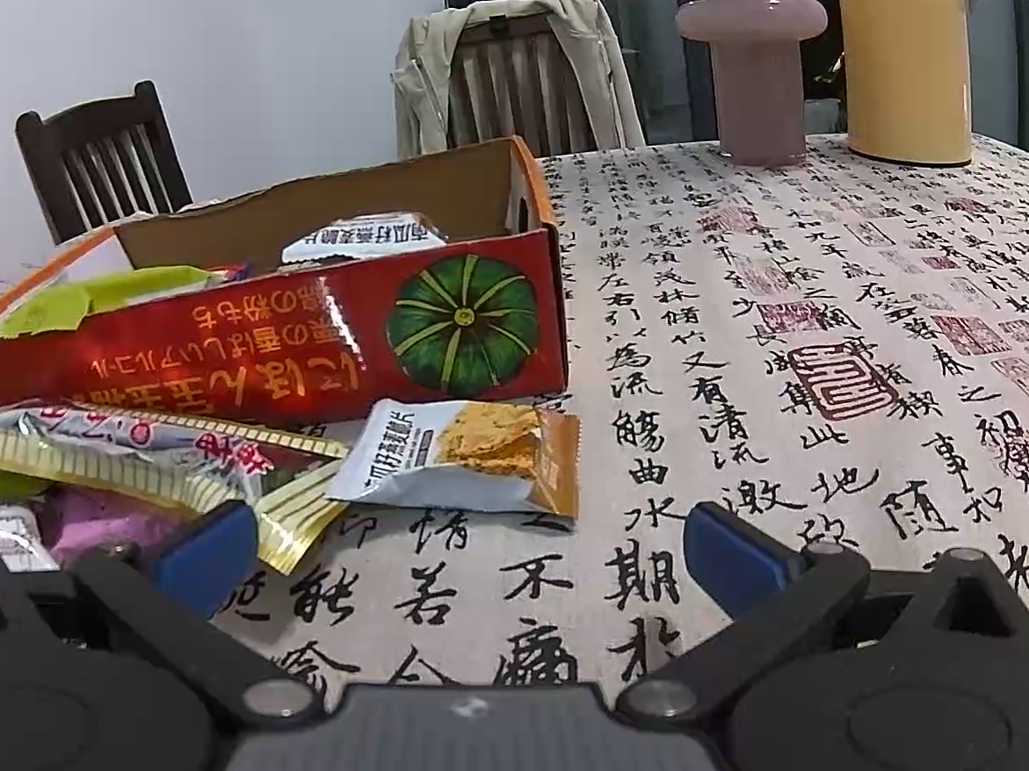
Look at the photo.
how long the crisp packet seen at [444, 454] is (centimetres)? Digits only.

7.5

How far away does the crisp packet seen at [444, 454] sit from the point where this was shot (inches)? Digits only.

8.2

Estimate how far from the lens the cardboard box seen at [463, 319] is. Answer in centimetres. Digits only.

24.5

